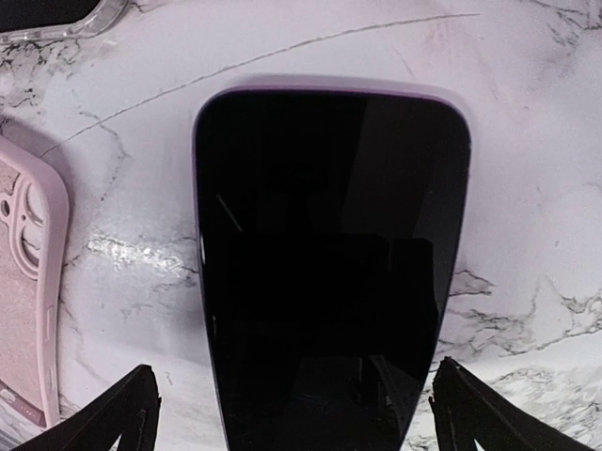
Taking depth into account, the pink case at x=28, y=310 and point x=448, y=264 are 6.2 in apart.
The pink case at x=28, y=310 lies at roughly 3.9 in from the camera.
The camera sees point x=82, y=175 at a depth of 3.4 in.
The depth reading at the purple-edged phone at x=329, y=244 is 3.4 in.
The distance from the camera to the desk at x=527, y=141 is 3.1 in.
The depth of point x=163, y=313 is 3.9 in.
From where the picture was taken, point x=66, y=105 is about 3.1 in away.
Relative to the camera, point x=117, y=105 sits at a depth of 3.1 in.
